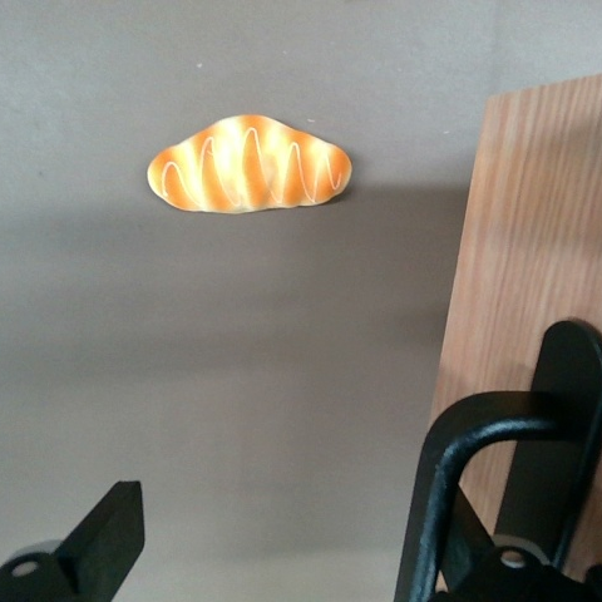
Straight-line distance, gripper fingertips to the handle located at 472,439? 68 mm
